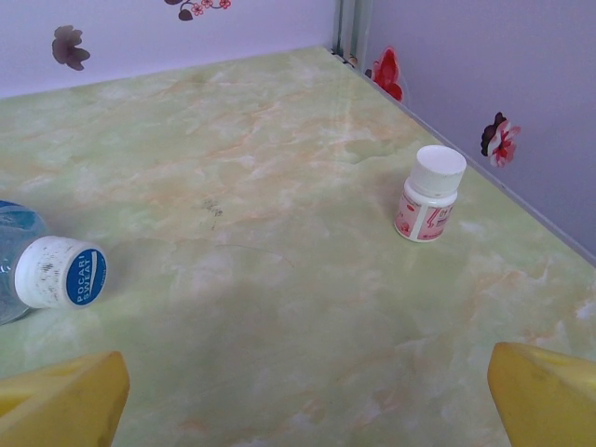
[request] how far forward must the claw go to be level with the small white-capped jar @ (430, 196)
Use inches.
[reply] 4.3 inches
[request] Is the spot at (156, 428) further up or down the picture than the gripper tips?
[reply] down
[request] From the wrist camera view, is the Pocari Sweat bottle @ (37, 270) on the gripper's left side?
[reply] yes
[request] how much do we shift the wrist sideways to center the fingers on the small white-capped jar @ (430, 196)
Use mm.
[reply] right by 67 millimeters
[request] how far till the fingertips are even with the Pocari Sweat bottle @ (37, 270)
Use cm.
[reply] 5.3 centimeters
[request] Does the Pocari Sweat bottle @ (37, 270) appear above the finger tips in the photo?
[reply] yes
